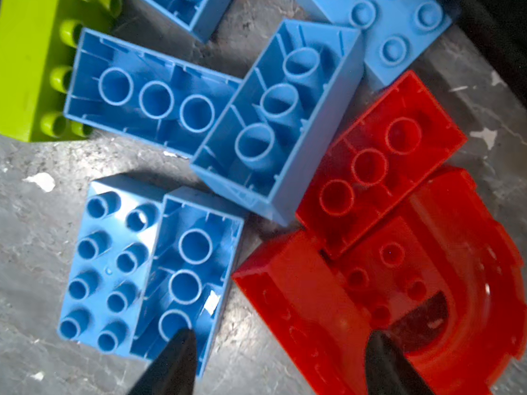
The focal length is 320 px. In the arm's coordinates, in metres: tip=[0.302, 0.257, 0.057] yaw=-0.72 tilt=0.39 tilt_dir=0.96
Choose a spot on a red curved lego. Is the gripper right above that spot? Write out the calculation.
Red curved lego: at (460, 296)
Spot straight below the gripper: (280, 310)
Gap right in the image ≈ 0.073 m
Gap up in the image ≈ -0.003 m
Image right, in the arm's axes = (cos(yaw), sin(yaw)) = (cos(-0.72), sin(-0.72)) = (0.752, -0.659)
Image up, in the arm's axes = (-sin(yaw), cos(yaw)) = (0.659, 0.752)
Move = gap right × image right + gap up × image up = 0.073 × (0.752, -0.659) + (-0.003) × (0.659, 0.752) = (0.053, -0.050) m
Target = tip + move = (0.302, 0.257) + (0.053, -0.050) = (0.355, 0.207) m
Length of the move = √(0.053² + (-0.050)²) = 0.073 m
Lined up (within 0.02 m)? 0.073 ≥ 0.02, so no
